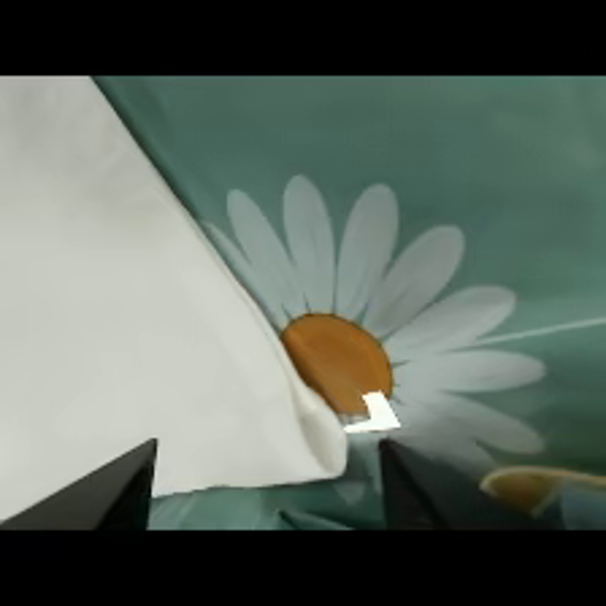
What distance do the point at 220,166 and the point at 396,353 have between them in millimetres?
73

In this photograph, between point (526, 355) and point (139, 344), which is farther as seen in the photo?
point (139, 344)

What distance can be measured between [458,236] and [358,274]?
30 millimetres

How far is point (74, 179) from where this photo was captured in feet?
0.68

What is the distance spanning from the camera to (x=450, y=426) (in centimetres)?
18.2

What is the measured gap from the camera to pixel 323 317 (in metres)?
0.18

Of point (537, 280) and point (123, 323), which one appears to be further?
point (123, 323)

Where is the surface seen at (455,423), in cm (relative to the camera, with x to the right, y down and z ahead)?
(5.6, 2.5, 18.1)

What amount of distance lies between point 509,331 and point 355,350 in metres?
0.04

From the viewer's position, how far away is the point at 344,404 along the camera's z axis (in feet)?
0.65

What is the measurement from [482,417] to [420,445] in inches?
0.97

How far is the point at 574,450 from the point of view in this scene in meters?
0.17

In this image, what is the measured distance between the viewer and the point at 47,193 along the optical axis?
0.711ft

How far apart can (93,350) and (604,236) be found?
18.8 centimetres

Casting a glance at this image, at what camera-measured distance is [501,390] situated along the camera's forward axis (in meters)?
0.17

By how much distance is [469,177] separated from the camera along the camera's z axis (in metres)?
0.14

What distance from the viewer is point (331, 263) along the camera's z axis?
6.79 inches

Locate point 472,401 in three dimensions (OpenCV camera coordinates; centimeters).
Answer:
(5.8, 1.8, 17.3)

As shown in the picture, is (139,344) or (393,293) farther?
(139,344)

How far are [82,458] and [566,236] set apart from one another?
247 mm

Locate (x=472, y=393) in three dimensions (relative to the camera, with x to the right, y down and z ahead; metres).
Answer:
(0.058, 0.016, 0.172)
